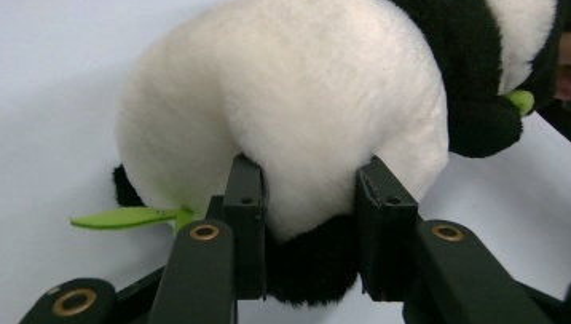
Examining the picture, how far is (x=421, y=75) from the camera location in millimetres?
98

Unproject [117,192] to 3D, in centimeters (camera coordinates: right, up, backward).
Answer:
(-8.4, -1.5, -16.9)

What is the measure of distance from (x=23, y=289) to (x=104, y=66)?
0.13m

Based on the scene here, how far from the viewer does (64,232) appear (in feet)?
0.49

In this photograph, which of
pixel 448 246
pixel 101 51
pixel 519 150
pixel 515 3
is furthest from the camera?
pixel 519 150

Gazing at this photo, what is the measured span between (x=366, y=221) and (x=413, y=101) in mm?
38

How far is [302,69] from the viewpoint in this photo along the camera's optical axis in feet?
0.29

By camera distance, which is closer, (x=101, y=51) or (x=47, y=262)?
(x=47, y=262)

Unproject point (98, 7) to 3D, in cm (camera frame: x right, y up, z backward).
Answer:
(-12.7, 10.5, -22.8)

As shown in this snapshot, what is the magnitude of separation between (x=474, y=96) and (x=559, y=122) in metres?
0.45

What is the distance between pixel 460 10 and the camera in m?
0.14

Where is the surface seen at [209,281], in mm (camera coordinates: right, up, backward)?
(-13, -20, -58)

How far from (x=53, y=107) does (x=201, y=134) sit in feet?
0.42

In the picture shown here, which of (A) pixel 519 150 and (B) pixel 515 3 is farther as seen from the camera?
(A) pixel 519 150

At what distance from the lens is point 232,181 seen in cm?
8.4

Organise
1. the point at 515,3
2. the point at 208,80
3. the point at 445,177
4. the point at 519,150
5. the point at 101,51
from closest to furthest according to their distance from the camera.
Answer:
the point at 208,80 → the point at 515,3 → the point at 101,51 → the point at 445,177 → the point at 519,150

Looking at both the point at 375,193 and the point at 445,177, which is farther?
the point at 445,177

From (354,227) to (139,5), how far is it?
0.778 feet

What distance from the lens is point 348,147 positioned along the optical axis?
0.09m

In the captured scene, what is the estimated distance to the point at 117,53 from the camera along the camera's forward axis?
215 mm

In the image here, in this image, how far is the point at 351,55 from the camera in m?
0.09

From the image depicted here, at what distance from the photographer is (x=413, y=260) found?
7.6 centimetres

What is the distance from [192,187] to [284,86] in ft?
0.17
